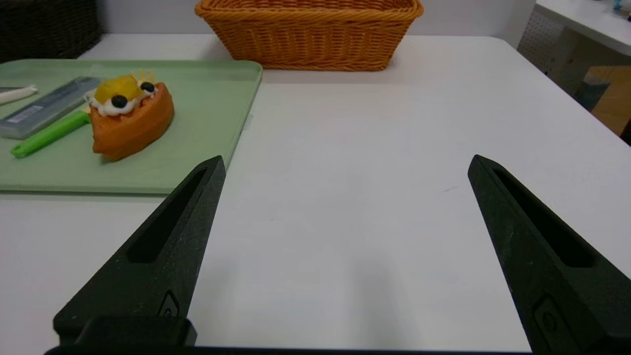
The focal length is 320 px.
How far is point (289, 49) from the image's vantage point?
0.431 meters

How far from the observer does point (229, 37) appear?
0.421 metres

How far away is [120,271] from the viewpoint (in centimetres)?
6.9

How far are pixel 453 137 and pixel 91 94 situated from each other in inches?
17.04

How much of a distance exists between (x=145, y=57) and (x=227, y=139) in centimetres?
29.0

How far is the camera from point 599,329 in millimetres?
60

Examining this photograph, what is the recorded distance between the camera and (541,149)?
12.57 inches

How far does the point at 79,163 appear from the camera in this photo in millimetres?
303

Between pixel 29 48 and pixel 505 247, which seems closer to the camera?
pixel 505 247

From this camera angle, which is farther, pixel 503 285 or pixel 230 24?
pixel 230 24

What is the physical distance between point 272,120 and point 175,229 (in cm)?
29.0

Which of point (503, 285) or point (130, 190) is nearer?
point (503, 285)

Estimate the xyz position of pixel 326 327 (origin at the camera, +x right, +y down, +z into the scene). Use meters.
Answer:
(0.005, 0.088, 0.190)

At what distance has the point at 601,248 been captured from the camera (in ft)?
0.755

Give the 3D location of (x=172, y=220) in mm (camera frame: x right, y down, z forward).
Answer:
(-41, 11, 89)

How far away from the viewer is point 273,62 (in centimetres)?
45.6

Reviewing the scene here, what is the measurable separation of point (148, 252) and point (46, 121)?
37.9 cm

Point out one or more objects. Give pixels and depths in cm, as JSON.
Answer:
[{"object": "orange basket", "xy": [311, 32], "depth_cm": 40.6}, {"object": "tray", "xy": [206, 124], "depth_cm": 35.3}]
